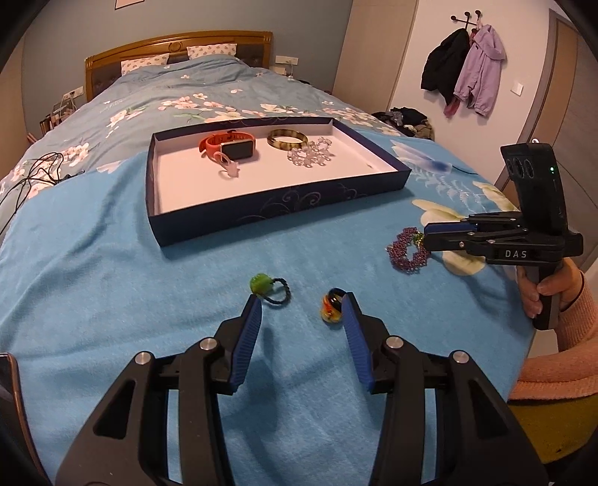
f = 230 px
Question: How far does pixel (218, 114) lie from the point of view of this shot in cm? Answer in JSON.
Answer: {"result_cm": 51}

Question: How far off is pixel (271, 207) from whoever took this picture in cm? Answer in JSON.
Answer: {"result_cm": 19}

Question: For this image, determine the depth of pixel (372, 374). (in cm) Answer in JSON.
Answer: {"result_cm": 6}

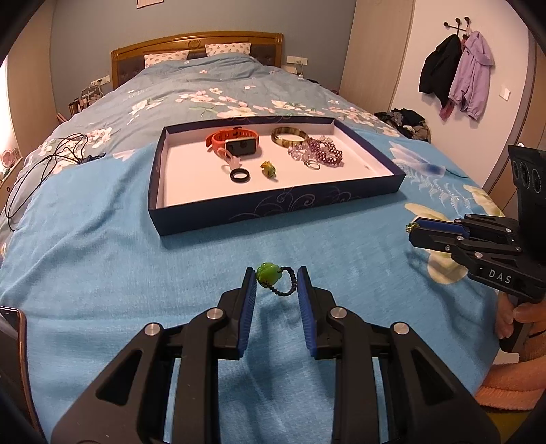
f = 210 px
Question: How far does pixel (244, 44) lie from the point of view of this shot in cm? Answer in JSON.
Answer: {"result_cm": 148}

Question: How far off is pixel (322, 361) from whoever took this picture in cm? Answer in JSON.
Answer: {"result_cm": 11}

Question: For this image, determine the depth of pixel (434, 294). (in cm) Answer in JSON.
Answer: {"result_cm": 15}

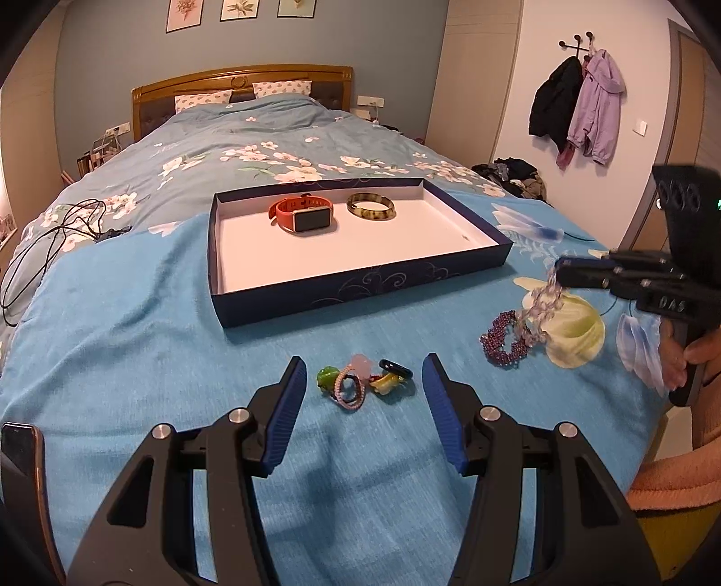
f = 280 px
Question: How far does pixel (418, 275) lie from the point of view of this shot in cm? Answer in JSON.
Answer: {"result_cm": 24}

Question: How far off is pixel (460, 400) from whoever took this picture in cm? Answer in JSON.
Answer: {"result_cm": 8}

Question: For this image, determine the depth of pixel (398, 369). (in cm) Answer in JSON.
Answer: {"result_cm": 16}

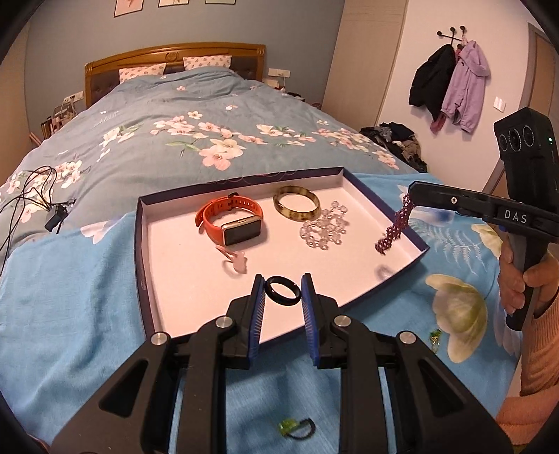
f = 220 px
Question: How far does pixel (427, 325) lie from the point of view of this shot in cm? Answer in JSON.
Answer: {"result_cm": 17}

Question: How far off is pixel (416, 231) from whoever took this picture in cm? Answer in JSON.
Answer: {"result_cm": 29}

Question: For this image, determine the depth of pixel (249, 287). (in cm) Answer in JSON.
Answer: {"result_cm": 19}

